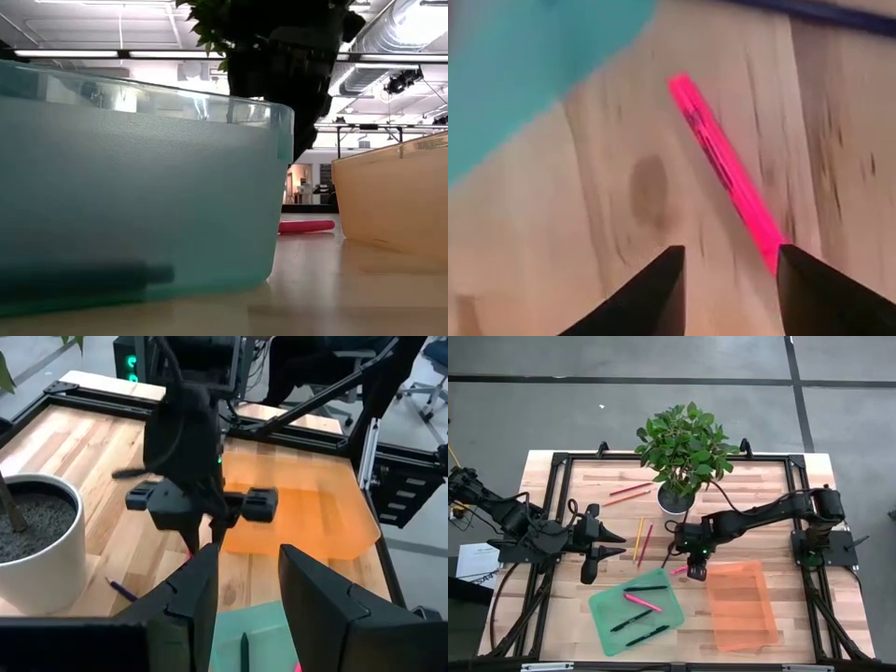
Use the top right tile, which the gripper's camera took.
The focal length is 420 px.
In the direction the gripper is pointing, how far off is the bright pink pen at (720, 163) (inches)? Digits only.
2.3
